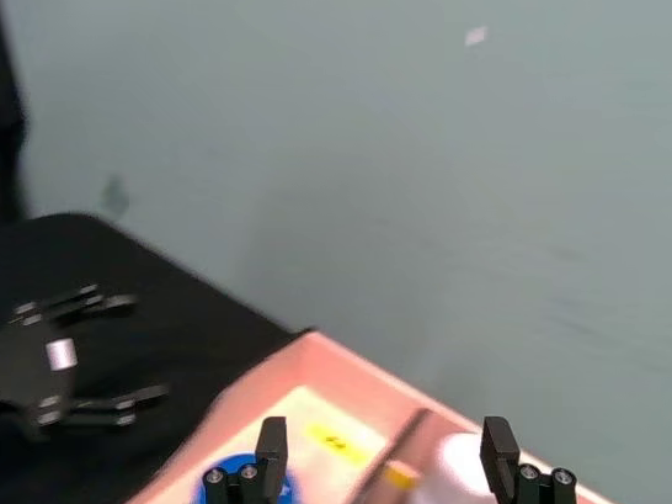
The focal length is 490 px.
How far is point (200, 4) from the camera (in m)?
0.516
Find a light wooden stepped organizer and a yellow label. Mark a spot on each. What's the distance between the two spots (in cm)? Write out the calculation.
Light wooden stepped organizer: pixel (347, 410), depth ≈ 38.2 cm
Yellow label: pixel (334, 441), depth ≈ 35.8 cm
Difference across the image ≈ 1.9 cm
Depth difference = 38.2 - 35.8 = 2.4 cm
Total distance = √(difference across the image² + depth difference²) = √(1.9² + 2.4²) = 3.1 cm
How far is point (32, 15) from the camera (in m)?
0.669
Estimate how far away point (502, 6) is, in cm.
36.9
